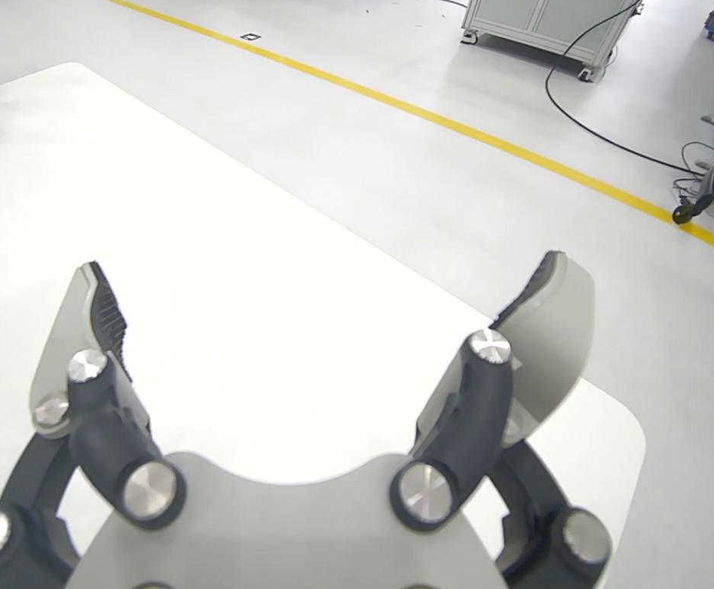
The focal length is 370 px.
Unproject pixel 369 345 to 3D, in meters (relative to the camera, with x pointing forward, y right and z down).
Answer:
(0.350, 0.012, 0.044)

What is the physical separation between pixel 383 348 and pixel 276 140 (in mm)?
1413

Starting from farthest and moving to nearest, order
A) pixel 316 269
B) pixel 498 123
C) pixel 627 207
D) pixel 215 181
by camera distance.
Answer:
pixel 498 123 → pixel 627 207 → pixel 215 181 → pixel 316 269

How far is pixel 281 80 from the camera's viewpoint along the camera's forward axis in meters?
1.806

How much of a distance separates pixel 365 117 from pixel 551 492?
74.00 inches

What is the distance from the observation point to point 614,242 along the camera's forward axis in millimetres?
1439

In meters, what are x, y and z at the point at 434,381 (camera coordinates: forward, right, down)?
(0.338, 0.067, 0.073)

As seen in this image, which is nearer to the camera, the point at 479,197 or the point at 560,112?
the point at 479,197

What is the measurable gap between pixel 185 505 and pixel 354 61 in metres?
2.490

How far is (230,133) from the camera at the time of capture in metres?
1.478

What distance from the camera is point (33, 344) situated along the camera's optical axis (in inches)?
11.83

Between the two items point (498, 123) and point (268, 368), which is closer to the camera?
point (268, 368)

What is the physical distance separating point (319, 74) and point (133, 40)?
3.834 feet

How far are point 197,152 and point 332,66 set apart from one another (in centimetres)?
191.1

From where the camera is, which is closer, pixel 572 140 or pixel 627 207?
pixel 627 207

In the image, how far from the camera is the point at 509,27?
217.2cm

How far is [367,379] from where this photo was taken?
1.086 feet

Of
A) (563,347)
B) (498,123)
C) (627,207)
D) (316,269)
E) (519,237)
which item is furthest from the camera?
(498,123)

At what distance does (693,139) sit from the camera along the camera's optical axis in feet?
6.948

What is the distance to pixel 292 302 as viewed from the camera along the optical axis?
0.364 m

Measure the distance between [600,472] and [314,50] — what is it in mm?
2468

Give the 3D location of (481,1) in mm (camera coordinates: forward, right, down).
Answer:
(2133, 831, -1887)

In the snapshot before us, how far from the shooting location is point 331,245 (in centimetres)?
41.0
